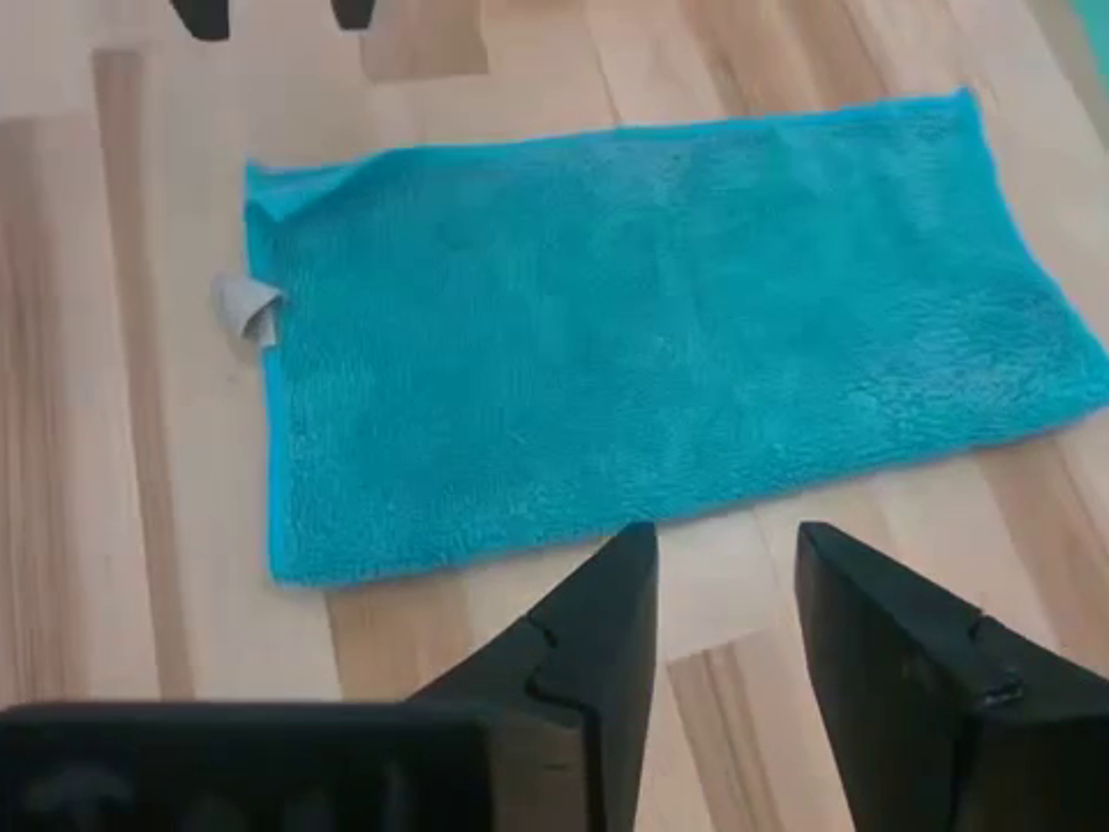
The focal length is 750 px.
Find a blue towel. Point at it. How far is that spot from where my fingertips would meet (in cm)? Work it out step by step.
Where the fingertips would meet: pixel (728, 548), depth ≈ 10.9 cm
Blue towel: pixel (650, 322), depth ≈ 25.6 cm
Ahead = object depth − fingertip depth = 25.6 − 10.9 = 14.7 cm
Right of the fingertips ≈ -1.2 cm
Down from the fingertips ≈ -5.2 cm
Total distance = √(ahead² + right² + down²) = √(14.7² + (-1.2)² + (-5.2)²) = 15.6 cm
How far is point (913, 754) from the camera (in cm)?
6.9
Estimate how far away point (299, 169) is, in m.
0.254
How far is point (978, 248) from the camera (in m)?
0.297
